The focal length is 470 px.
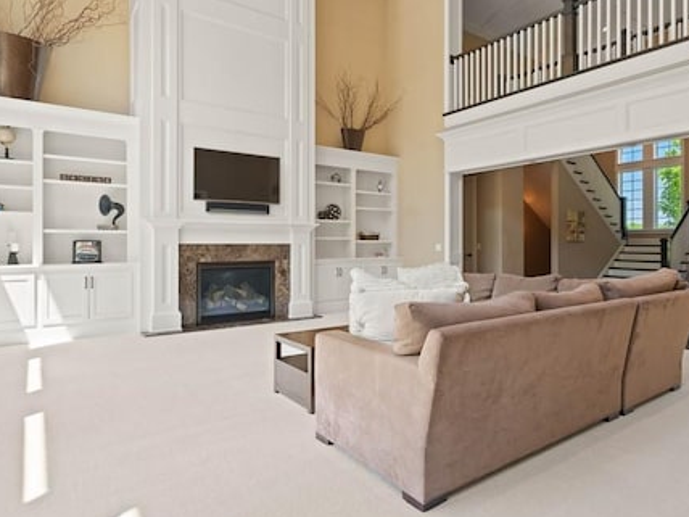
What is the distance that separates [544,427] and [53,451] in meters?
2.50

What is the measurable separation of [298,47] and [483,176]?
13.3 ft

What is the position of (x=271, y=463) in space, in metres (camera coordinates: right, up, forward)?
(-0.34, -0.99, 2.42)

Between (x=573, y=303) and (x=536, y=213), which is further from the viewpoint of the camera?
(x=536, y=213)

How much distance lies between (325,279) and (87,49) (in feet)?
13.9

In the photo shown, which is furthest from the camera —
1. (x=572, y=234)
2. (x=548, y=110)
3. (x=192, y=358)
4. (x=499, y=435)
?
(x=572, y=234)

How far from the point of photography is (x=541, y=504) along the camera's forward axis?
6.25 ft

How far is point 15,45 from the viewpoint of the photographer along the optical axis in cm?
536

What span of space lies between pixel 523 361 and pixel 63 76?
246 inches

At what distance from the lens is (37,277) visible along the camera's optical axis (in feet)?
17.7

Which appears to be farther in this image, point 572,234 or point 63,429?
point 572,234

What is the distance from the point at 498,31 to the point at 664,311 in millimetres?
7883

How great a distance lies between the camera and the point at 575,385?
2.41 m

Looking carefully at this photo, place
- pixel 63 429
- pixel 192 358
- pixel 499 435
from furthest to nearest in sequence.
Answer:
pixel 192 358 → pixel 63 429 → pixel 499 435

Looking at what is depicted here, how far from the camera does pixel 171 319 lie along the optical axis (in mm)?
5974

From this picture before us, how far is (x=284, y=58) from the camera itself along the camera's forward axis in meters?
6.69

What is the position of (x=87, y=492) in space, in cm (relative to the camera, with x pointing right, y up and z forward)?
(-108, -99, 223)

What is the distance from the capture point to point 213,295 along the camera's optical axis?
639 centimetres

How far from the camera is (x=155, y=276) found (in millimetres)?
5863

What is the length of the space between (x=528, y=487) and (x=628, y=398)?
123 centimetres

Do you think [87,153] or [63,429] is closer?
[63,429]

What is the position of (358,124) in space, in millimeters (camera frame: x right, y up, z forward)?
(267, 2337, 8170)

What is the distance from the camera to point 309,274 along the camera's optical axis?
22.8ft
